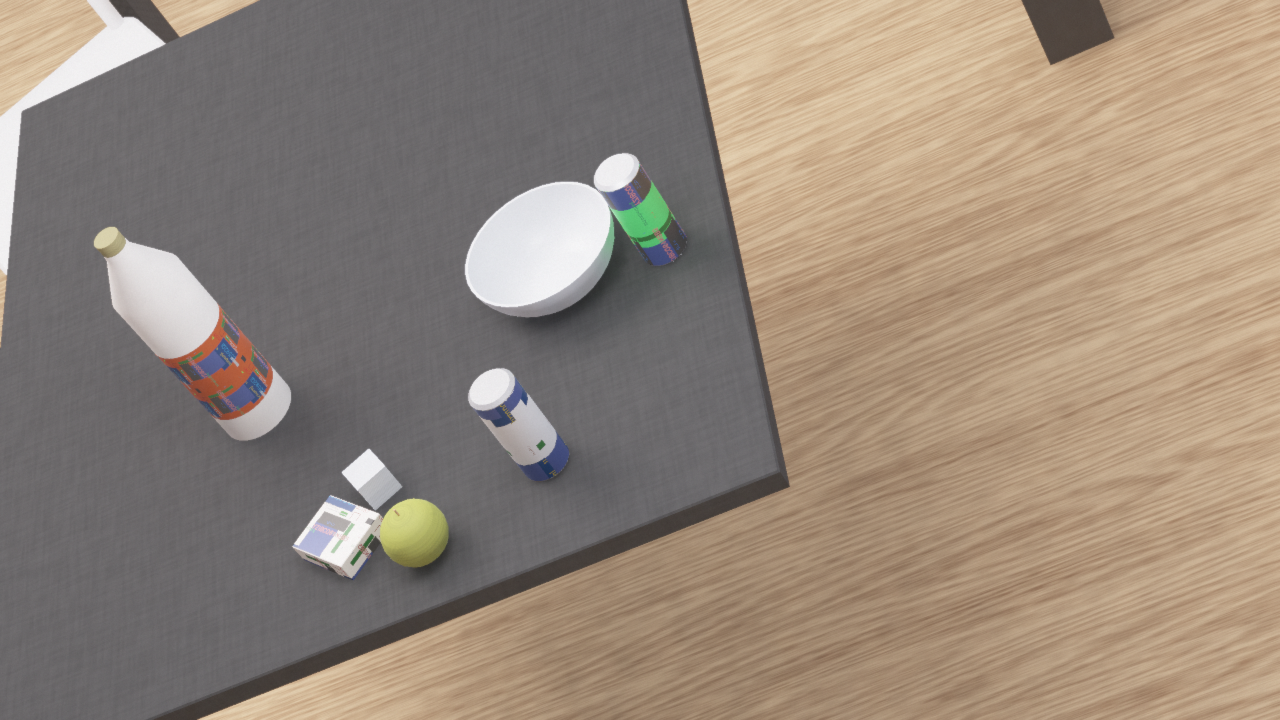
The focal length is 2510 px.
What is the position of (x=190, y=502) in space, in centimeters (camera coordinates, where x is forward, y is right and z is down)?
(283.9, -50.8, 16.1)

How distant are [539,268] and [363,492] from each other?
0.34 meters

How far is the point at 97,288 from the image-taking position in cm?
317.2

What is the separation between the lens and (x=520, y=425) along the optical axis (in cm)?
255.2

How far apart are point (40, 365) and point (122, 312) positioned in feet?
1.49

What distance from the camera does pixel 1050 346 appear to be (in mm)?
3515

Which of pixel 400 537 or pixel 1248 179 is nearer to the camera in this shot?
pixel 400 537

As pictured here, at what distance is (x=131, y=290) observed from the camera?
2.69 m

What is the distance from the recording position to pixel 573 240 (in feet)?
9.27

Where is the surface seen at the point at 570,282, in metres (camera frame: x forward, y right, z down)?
(2.697, -0.075, -0.083)

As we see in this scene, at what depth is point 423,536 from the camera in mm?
2572

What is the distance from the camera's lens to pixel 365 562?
2.65m

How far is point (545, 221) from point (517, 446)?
0.36 meters

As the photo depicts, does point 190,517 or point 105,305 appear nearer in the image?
point 190,517

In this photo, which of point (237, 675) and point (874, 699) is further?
point (874, 699)

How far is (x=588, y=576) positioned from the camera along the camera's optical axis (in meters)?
3.62

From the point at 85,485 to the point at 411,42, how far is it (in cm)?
71.2
